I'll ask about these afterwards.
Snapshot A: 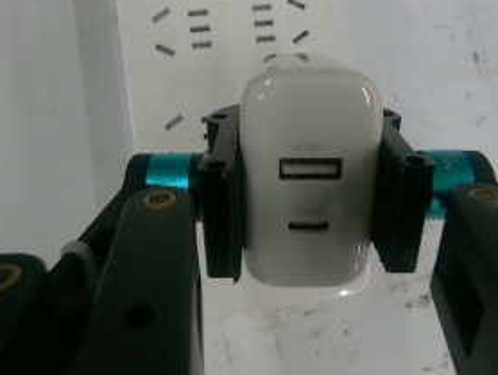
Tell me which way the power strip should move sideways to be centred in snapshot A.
Right.
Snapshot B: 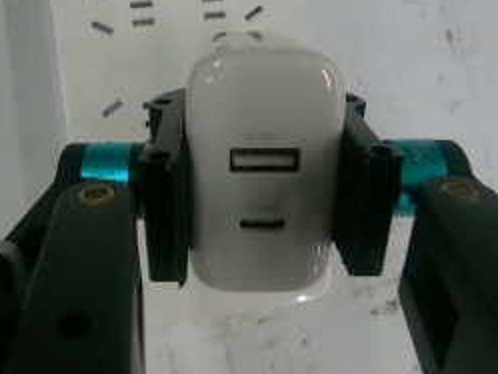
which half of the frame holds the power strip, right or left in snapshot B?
Left.
